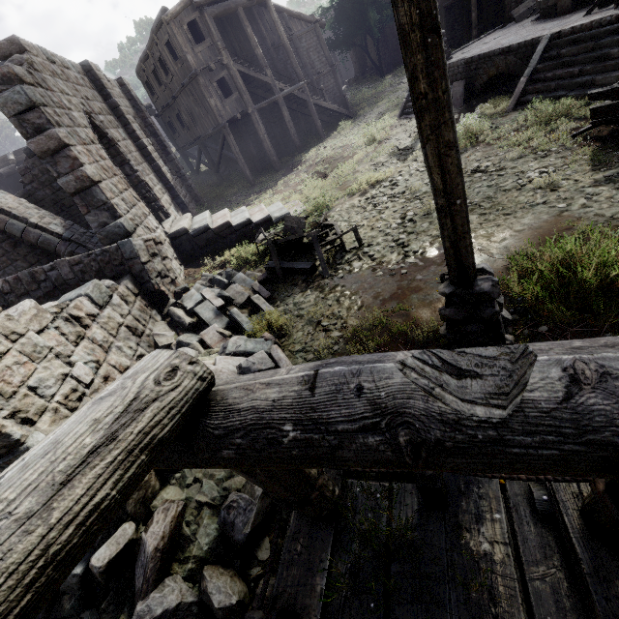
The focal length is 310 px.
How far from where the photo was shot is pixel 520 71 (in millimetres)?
11484

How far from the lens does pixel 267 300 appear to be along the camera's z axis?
309 inches

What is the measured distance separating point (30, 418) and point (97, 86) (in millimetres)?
14763

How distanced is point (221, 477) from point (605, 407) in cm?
418

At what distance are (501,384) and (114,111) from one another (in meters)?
17.1

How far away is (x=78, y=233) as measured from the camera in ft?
50.3

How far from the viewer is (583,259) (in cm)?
420

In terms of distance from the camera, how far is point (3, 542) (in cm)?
87

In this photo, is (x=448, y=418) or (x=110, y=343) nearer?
(x=448, y=418)

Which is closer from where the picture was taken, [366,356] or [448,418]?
[448,418]

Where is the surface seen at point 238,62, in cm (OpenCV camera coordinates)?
(-434, -1507, 1888)

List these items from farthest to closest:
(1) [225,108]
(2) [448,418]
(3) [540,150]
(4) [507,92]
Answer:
(1) [225,108] > (4) [507,92] > (3) [540,150] > (2) [448,418]

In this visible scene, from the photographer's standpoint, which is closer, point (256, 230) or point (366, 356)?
point (366, 356)

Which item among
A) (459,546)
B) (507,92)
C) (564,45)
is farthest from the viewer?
(507,92)

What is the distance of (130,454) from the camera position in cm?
120

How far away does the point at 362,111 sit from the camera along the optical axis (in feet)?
80.3

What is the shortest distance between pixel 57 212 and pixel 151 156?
364 inches

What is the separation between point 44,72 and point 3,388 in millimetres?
10142

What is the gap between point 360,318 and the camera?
230 inches

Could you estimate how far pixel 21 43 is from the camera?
8.23 m

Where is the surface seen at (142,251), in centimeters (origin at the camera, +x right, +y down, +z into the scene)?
(-400, -138, 741)

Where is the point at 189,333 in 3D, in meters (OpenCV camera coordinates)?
(-2.69, 0.53, 6.91)

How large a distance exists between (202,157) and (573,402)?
125 ft
